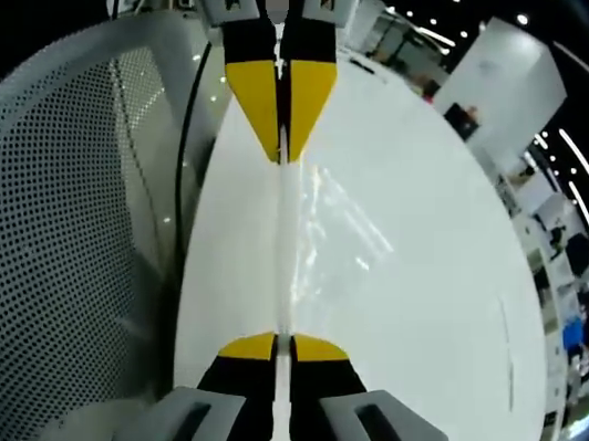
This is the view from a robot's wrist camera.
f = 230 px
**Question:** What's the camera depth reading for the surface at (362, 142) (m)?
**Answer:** around 0.401 metres

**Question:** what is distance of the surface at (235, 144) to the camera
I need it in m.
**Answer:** around 0.263 metres

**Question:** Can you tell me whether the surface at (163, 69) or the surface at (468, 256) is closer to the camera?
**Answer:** the surface at (163, 69)

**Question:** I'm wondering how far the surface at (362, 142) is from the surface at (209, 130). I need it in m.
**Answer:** around 0.270 metres

